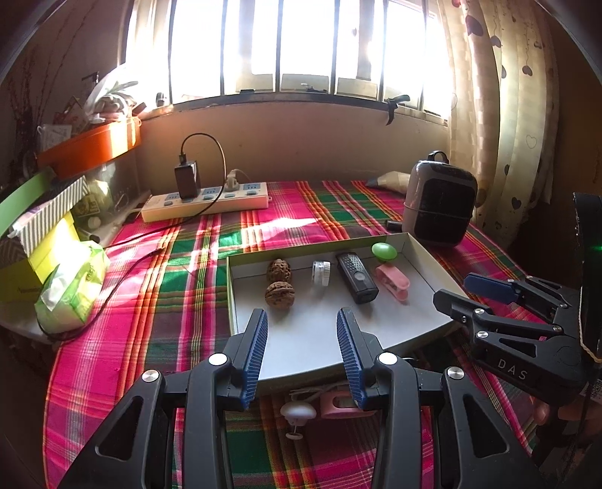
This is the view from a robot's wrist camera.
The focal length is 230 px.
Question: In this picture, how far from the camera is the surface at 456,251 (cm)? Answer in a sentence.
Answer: The surface at 456,251 appears at a camera distance of 33.1 centimeters.

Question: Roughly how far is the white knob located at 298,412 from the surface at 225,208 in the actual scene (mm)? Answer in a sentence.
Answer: The distance from the white knob located at 298,412 to the surface at 225,208 is 354 millimeters.

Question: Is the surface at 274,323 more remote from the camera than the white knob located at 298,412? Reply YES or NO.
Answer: YES

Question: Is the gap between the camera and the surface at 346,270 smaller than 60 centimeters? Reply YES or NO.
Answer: YES

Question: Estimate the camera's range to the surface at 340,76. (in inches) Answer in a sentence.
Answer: The camera is separated from the surface at 340,76 by 20.2 inches.

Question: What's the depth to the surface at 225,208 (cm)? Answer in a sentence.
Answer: Relative to the camera, the surface at 225,208 sits at a depth of 39.8 centimeters.

